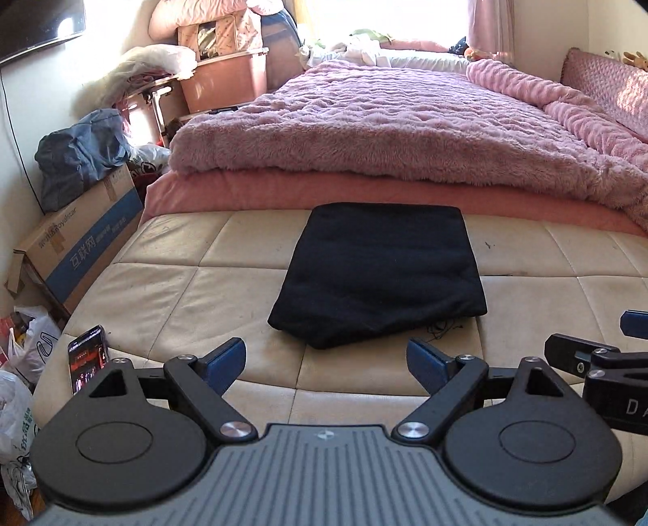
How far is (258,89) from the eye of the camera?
1.77 metres

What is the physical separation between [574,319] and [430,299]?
0.23 meters

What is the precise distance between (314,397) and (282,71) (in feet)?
7.82

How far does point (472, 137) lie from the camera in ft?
1.71

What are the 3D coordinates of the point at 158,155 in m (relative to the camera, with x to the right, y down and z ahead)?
(-0.908, -0.629, 1.367)

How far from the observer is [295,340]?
1.136 ft

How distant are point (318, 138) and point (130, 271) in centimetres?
44.2

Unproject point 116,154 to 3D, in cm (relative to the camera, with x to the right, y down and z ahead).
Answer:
(-96.9, -54.3, 106.8)

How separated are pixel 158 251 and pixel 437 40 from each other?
284.9cm

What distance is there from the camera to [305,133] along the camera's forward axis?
55.8cm

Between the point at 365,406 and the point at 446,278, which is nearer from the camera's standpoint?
the point at 365,406

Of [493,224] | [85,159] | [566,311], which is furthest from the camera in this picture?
[85,159]

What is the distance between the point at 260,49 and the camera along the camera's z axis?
5.243ft

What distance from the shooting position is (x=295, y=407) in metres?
0.28

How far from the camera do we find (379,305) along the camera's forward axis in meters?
0.34

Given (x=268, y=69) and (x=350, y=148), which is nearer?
(x=350, y=148)

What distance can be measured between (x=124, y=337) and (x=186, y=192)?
38.6 cm

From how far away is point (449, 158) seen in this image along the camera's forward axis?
0.53 m

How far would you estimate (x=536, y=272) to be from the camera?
0.39m

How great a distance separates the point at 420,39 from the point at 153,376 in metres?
2.96

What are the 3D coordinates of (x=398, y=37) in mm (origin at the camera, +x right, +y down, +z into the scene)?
(648, -2082, 2015)

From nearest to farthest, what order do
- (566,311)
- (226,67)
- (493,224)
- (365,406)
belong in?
(365,406) → (566,311) → (493,224) → (226,67)

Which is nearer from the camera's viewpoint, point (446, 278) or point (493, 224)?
point (446, 278)
